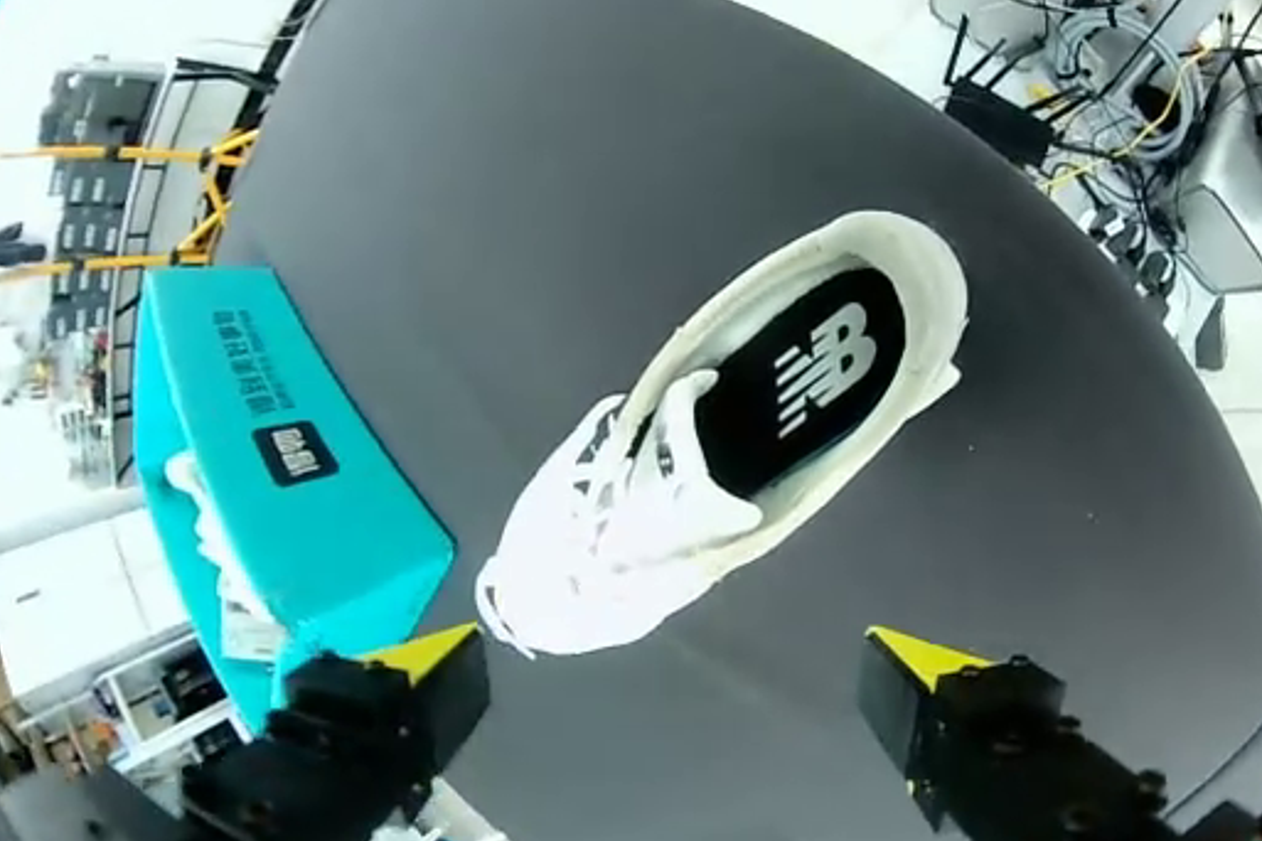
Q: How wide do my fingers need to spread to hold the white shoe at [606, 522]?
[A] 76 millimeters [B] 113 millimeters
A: [A]
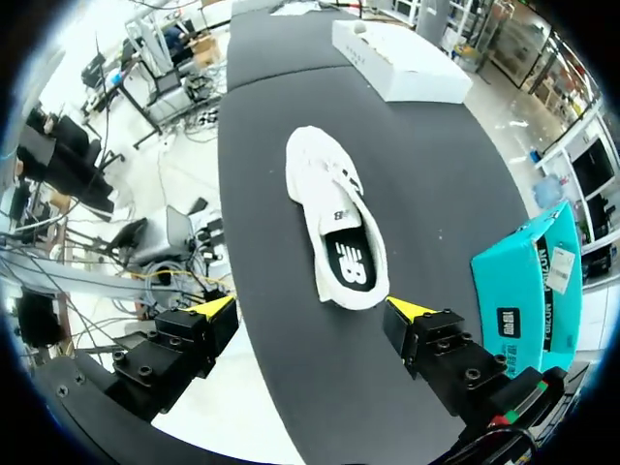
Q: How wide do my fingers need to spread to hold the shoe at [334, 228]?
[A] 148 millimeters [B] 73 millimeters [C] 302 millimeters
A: [B]
